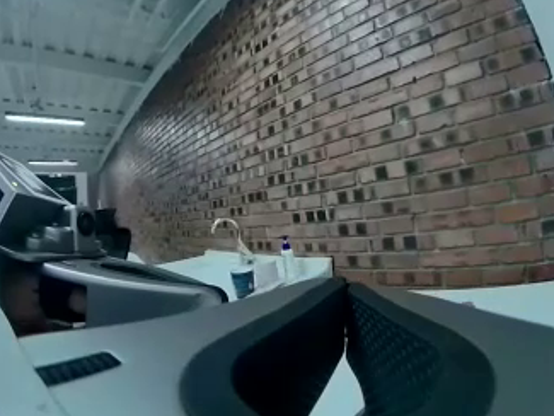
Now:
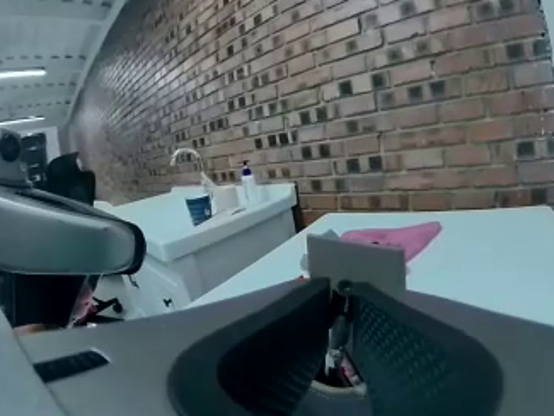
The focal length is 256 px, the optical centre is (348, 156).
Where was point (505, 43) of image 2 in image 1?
[526, 131]
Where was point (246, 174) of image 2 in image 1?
[285, 249]
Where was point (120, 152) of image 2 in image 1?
[153, 208]
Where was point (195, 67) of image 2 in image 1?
[236, 141]
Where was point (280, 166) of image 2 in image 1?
[317, 240]
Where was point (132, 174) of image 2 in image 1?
[163, 231]
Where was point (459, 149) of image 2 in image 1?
[488, 229]
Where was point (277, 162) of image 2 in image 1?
[314, 237]
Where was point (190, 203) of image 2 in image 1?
[234, 277]
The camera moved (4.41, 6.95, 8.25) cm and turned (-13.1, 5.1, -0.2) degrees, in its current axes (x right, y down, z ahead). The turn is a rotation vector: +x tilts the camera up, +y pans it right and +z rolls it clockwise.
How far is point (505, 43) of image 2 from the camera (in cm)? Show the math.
Same point in image 1: (526, 131)
Lens distortion: too large to triangulate
Depth by eye ~ 55.3 cm
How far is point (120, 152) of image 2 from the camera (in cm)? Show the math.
Same point in image 1: (153, 208)
Lens distortion: too large to triangulate
Depth by eye ~ 201.5 cm
